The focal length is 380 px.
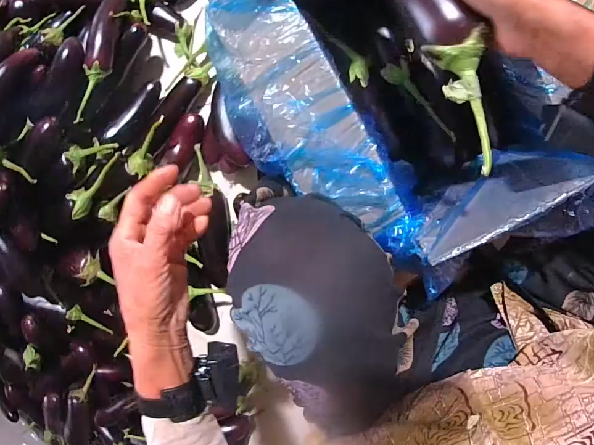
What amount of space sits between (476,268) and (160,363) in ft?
1.187

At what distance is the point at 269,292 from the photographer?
0.669 ft

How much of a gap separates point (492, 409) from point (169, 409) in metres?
0.271

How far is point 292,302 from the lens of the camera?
0.204m

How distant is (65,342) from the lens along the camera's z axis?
0.714 metres

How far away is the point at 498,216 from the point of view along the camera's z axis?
0.250m

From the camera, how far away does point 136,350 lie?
289mm

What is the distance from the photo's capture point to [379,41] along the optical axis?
0.396 m

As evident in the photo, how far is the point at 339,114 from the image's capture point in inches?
12.69

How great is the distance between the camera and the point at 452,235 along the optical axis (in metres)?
0.270

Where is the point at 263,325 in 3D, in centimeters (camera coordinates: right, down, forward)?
(-1.9, 5.7, 20.5)

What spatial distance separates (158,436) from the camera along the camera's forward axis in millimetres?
291

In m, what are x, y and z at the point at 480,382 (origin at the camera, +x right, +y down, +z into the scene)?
(0.157, 0.138, 0.279)

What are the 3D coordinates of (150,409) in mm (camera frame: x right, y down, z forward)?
(-134, 164, 290)
